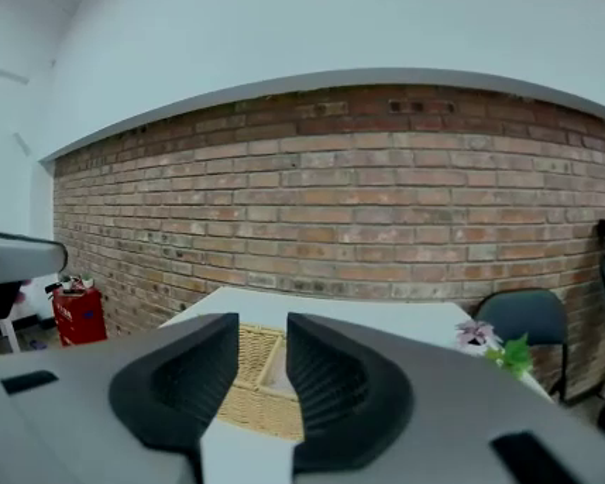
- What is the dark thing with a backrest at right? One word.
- Chair
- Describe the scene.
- A gripper with two dark fingers points toward a white table holding a woven basket and some flowers. Behind the table is a brick wall with a white wall above it. A dark chair stands on the right, and a red object is on the left.
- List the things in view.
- A gripper, a white table, a woven basket, flowers, a dark chair, a red object and a brick wall are in view.
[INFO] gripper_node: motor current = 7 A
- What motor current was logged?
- 7 A
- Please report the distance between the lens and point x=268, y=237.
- Looks like 70.2 centimetres.
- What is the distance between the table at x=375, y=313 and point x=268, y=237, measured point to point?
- Around 40.1 centimetres, point to point.
